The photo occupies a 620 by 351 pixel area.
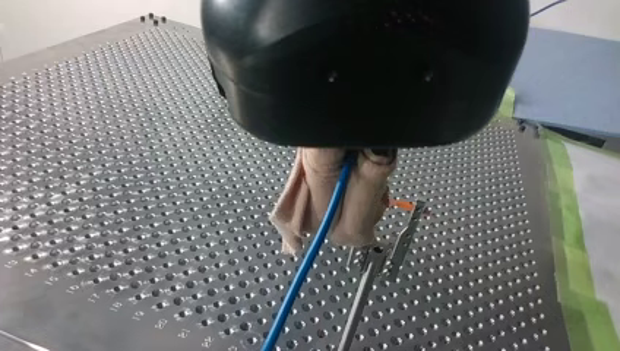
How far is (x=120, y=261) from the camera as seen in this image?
0.393 metres

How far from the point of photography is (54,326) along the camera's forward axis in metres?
0.330

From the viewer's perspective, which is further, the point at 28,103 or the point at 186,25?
the point at 186,25

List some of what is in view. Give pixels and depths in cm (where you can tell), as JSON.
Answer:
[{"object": "thin blue cable", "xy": [307, 265]}, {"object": "perforated metal table", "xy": [110, 168], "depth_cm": 49.7}]

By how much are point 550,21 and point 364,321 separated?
3.781 ft

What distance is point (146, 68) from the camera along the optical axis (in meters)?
0.728

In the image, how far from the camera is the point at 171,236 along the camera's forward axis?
427 millimetres

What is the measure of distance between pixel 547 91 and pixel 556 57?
19.0 cm

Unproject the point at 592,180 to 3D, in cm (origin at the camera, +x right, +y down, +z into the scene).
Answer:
(42.4, -1.3, 68.0)

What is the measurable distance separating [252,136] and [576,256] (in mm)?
425

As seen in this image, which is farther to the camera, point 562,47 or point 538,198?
point 562,47

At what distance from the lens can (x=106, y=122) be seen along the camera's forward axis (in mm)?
573

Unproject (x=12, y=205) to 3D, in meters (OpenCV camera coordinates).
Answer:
(-0.288, 0.015, 0.423)

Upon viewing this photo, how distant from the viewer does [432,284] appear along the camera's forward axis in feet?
1.429

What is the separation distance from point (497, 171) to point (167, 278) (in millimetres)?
485

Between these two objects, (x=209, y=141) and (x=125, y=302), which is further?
(x=209, y=141)

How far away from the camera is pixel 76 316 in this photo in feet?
1.116

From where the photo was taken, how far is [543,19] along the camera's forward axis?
120.6cm
